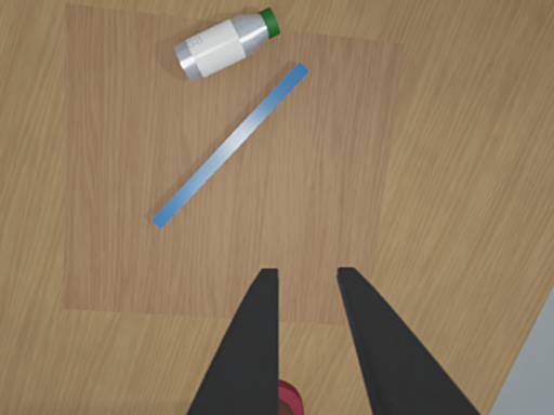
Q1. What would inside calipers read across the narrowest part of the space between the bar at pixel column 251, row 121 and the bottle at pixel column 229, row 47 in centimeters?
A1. Approx. 3.7 centimeters

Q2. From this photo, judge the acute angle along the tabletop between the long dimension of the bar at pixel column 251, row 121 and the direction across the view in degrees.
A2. Approx. 46°

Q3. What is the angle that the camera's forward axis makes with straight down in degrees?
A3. Approx. 11°

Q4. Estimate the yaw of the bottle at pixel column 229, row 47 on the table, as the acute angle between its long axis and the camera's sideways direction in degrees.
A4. Approx. 25°

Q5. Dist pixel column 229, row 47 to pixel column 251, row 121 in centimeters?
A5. Approx. 8.4 centimeters

